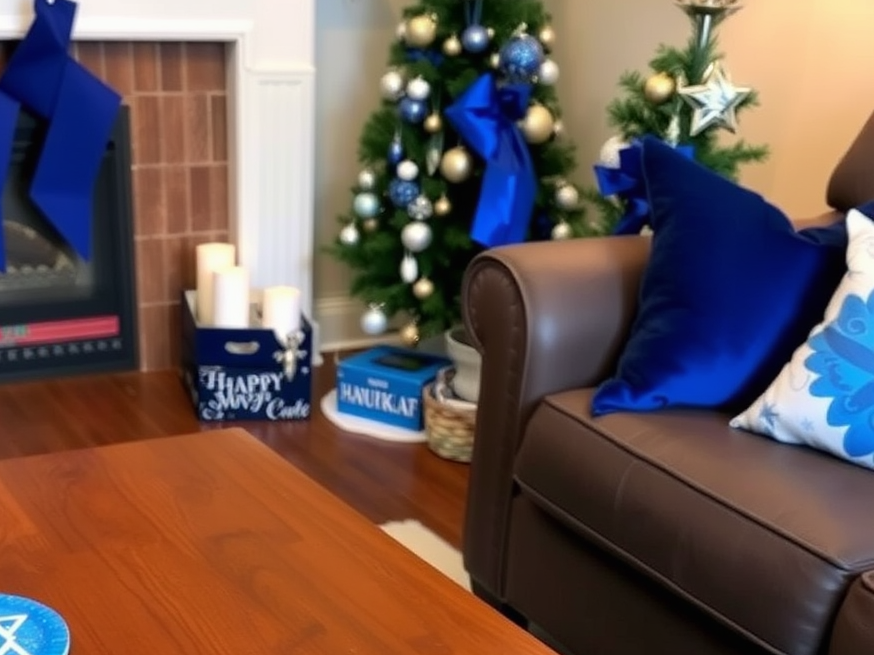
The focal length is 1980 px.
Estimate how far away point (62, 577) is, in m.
2.351
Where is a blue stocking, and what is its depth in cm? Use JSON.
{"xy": [65, 117], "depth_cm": 384.2}
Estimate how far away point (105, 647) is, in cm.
223.8
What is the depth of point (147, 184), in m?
4.045
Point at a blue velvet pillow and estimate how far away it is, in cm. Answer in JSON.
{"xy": [717, 290], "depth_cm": 286.4}
